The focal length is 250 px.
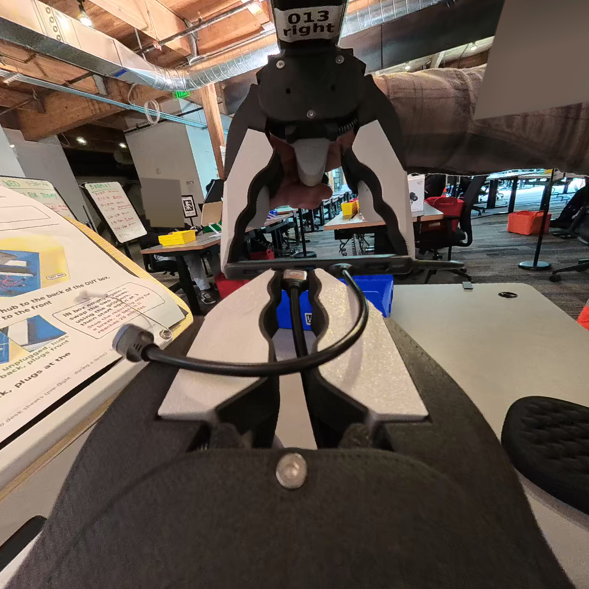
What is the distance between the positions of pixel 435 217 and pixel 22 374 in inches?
71.79

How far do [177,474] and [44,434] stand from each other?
0.595ft

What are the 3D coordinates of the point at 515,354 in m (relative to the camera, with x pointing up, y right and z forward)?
(-0.096, 0.357, 0.413)

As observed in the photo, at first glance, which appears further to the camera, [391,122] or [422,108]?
[422,108]

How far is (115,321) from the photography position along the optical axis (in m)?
0.243

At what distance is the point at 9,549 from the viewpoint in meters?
0.259

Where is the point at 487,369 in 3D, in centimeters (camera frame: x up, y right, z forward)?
(-11.5, 29.4, 39.0)

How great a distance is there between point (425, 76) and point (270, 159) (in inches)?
7.39

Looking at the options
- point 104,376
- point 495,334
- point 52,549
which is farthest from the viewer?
point 495,334

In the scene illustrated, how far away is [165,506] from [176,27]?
515.0 cm

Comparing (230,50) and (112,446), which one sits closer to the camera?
(112,446)

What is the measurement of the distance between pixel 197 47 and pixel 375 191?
17.215 feet

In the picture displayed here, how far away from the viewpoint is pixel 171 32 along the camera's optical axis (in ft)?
10.834

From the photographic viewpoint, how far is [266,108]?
174 millimetres

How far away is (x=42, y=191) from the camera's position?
110.3 centimetres

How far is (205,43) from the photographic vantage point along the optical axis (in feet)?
12.069

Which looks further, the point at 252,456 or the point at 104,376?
the point at 104,376

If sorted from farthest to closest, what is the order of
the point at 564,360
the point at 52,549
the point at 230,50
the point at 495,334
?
the point at 230,50 > the point at 495,334 > the point at 564,360 > the point at 52,549

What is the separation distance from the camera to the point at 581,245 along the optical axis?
2.880 metres

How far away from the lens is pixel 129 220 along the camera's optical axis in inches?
57.70

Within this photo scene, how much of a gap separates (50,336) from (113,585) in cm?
25.0

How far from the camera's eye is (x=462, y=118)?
244 mm

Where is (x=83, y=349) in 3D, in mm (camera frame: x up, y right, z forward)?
(-46, -176, 212)
